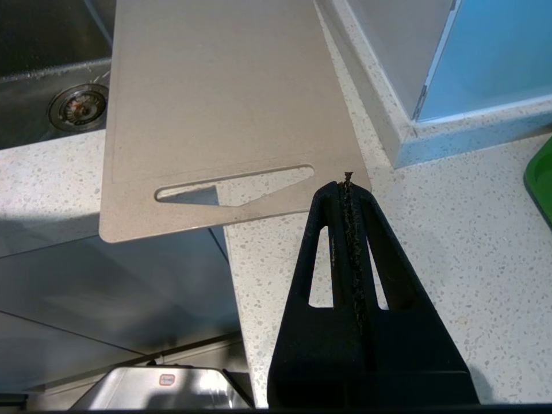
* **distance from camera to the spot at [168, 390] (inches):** 35.0
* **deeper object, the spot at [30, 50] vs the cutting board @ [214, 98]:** spot at [30, 50]
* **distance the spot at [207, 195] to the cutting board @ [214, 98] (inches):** 4.6
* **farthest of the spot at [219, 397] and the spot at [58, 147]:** spot at [219, 397]
